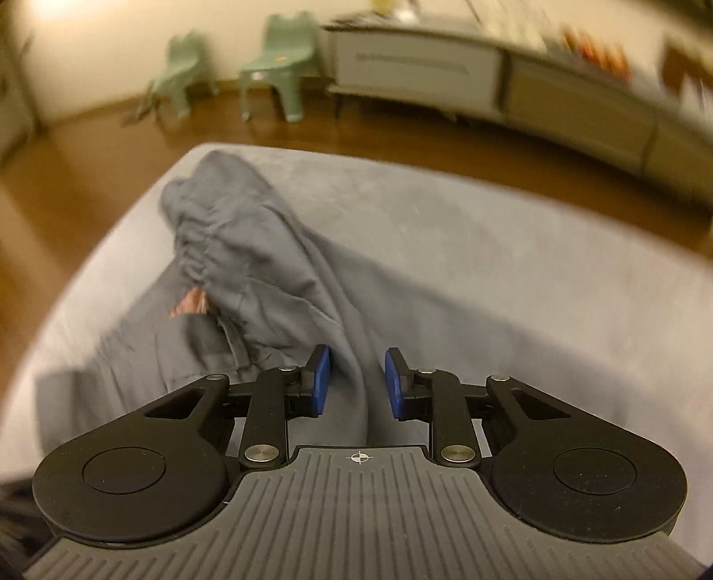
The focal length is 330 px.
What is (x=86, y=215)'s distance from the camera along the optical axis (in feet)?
3.744

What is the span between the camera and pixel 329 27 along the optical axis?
973 mm

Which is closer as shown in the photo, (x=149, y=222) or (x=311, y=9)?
(x=149, y=222)

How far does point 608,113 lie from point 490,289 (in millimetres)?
1075

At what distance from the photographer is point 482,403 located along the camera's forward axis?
0.082m

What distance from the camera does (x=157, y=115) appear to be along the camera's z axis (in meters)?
1.633

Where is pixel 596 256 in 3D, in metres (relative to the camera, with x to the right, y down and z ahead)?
(0.225, -0.032, 0.264)

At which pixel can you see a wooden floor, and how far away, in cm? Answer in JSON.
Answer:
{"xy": [110, 133], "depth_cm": 163.6}

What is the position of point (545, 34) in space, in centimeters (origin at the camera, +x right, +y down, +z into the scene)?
(66.9, -94.3, 82.0)

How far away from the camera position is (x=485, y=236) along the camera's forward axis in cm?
28.5

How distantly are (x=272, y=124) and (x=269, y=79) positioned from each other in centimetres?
21.6

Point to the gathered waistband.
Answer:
[195,250]

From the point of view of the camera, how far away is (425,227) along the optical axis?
0.968ft

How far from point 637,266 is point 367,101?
1444mm

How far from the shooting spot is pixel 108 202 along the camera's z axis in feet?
3.830

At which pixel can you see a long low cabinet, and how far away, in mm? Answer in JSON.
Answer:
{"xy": [444, 71], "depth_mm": 979}

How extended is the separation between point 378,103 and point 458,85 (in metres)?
0.477

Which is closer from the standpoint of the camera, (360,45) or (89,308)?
(89,308)

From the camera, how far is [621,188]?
3.354 ft

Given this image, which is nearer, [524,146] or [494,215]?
[494,215]
